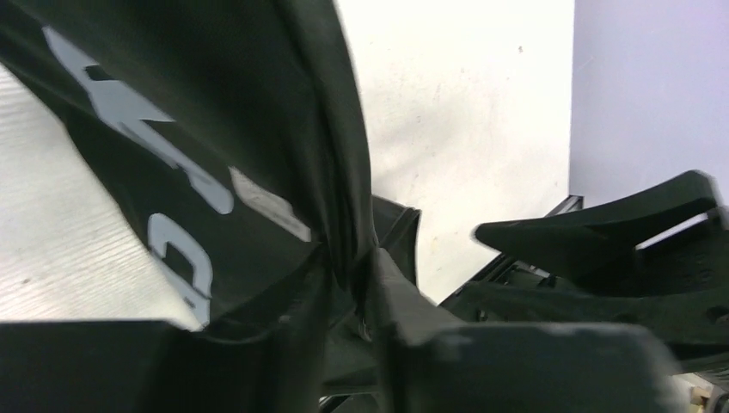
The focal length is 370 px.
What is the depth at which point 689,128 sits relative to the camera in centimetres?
64.5

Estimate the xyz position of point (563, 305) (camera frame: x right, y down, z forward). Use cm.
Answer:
(10.1, 4.7, 18.5)

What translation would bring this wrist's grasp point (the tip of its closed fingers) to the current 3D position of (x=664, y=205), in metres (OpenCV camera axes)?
(0.161, -0.020, 0.041)

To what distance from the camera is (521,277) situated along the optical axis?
25.75 inches

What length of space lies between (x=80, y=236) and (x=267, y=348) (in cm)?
25.9

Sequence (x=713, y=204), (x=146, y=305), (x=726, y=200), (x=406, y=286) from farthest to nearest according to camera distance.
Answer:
(x=726, y=200), (x=146, y=305), (x=713, y=204), (x=406, y=286)

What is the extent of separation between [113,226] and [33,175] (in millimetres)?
55

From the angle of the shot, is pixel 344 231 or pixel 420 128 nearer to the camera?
pixel 344 231

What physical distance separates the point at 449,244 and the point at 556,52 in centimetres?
39.0

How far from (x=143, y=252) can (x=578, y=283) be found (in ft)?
1.021

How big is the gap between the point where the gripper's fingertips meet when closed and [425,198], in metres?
0.346

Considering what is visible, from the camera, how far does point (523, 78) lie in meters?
0.576

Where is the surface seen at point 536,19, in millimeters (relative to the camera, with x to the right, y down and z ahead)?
(269, -295, 567)

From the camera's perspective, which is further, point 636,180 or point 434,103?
point 636,180

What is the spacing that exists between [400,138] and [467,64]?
150 mm

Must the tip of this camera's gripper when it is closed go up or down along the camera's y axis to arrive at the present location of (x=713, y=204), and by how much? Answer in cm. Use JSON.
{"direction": "up", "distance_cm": 2.0}

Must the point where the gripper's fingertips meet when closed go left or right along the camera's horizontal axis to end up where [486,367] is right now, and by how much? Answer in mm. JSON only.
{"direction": "right", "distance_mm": 16}

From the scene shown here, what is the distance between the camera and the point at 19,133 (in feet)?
0.732

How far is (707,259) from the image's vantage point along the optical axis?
174 mm

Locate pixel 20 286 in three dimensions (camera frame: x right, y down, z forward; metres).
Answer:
(-0.222, 0.049, 0.238)

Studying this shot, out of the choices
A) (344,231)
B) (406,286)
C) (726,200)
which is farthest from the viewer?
(726,200)

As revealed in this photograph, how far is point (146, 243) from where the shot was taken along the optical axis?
266 mm

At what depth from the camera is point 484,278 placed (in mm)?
620

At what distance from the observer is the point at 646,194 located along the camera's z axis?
0.662 ft

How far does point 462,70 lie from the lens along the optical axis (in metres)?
0.476

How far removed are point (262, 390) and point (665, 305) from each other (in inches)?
7.05
